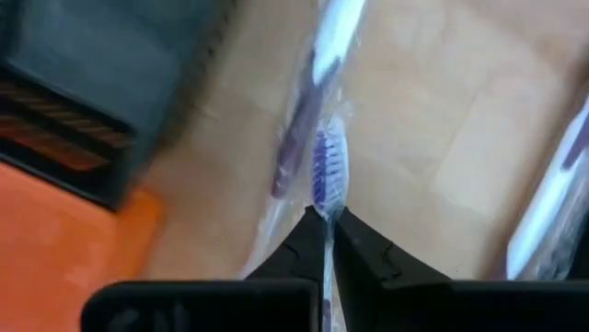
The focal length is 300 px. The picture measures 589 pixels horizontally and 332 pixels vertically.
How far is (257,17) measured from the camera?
122 mm

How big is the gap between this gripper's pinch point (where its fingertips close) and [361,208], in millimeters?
26

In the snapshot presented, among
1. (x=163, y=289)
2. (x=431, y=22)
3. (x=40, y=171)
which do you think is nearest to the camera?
(x=163, y=289)

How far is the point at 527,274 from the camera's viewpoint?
121 millimetres

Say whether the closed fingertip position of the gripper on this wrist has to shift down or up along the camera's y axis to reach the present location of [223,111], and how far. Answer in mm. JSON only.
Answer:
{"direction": "up", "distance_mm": 42}

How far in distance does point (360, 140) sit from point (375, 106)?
0.016 m

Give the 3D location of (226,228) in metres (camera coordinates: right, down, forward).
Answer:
(-0.030, 0.027, 0.131)

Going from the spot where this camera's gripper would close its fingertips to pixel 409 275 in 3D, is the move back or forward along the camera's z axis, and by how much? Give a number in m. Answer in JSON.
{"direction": "back", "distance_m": 0.050}

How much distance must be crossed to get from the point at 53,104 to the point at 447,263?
17.5 centimetres

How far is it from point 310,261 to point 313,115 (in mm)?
73

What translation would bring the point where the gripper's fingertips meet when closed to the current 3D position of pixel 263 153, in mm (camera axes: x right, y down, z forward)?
(-24, -24, 18)

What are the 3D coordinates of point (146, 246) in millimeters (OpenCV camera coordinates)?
(-64, 34, 128)

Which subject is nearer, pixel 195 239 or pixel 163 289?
pixel 163 289

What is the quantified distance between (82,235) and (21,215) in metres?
0.017

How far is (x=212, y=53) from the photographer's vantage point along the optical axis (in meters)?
0.123

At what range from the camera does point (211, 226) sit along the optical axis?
0.430 ft

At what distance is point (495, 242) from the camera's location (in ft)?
0.418

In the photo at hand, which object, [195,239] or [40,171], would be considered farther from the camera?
[195,239]

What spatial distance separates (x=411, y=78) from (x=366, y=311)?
3.73 inches

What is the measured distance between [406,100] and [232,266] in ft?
0.340

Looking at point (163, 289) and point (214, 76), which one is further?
point (214, 76)

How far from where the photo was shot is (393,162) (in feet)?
0.413

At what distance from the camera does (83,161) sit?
0.086 m

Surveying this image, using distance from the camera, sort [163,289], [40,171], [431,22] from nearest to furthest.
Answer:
[163,289], [40,171], [431,22]

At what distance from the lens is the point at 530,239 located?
121 mm

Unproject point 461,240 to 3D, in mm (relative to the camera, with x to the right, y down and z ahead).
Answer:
(72, 32, 128)

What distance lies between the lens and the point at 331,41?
122 millimetres
